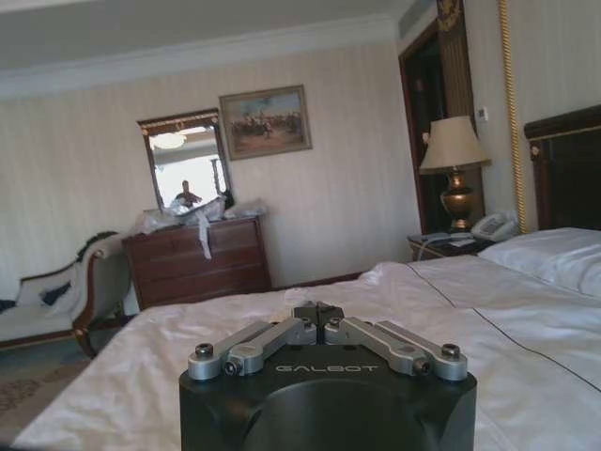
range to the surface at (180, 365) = 1.11 m.
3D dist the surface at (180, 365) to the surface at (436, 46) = 3.20 m.
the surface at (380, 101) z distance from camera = 3.58 m.
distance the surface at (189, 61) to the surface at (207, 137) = 0.72 m.
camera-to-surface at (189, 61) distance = 3.42 m.
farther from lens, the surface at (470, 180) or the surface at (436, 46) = The surface at (436, 46).
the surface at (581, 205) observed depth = 1.64 m.
